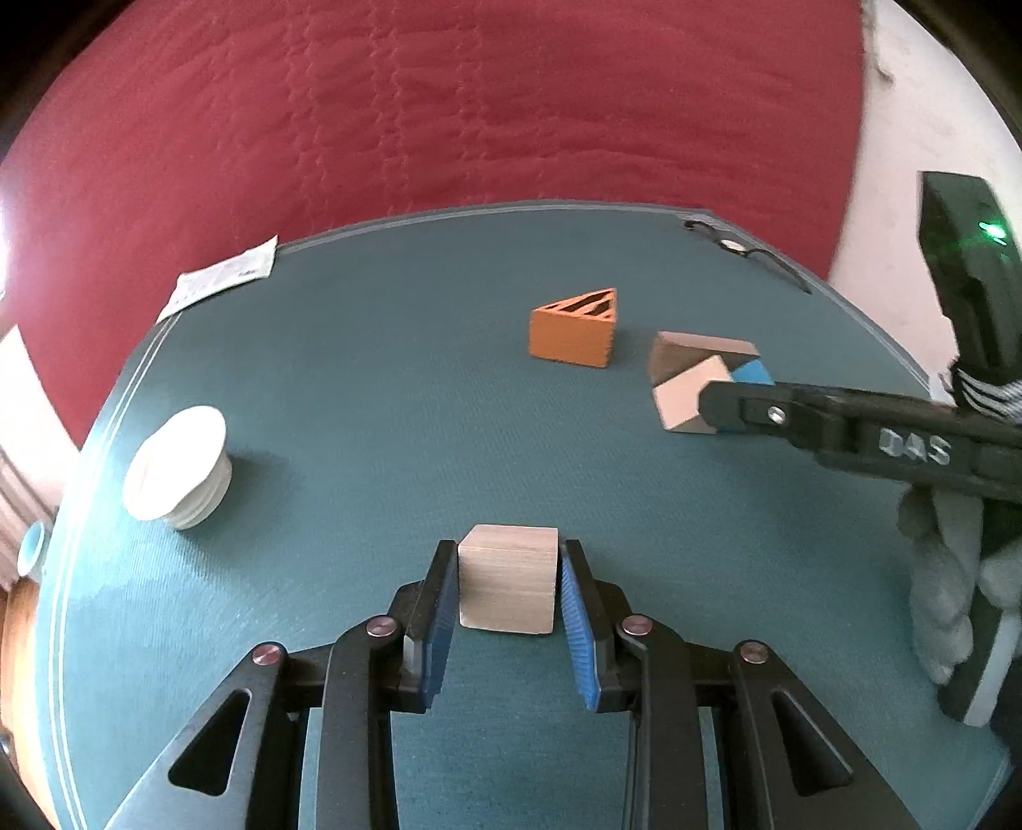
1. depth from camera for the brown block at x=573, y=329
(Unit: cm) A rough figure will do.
19 centimeters.
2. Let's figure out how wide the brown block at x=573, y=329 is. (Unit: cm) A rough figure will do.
4 centimeters.
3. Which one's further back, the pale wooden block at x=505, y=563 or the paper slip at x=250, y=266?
The paper slip.
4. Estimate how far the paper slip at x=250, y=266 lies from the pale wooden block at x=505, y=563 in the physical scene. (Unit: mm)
417 millimeters.
